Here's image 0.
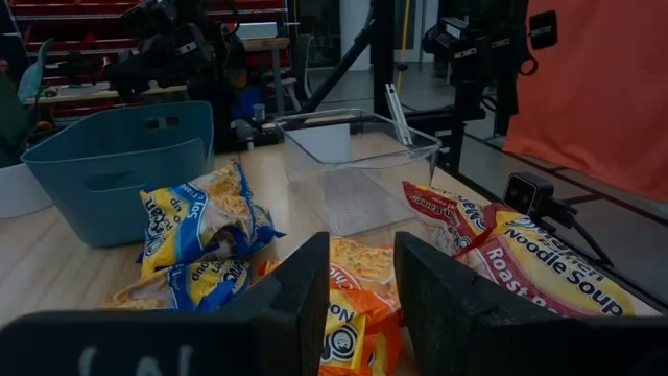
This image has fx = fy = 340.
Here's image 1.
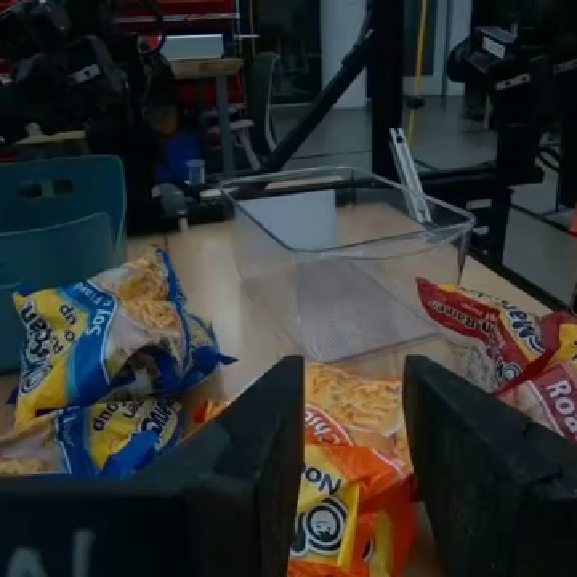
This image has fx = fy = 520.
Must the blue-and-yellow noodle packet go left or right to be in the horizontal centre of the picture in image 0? right
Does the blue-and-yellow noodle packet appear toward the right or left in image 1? left
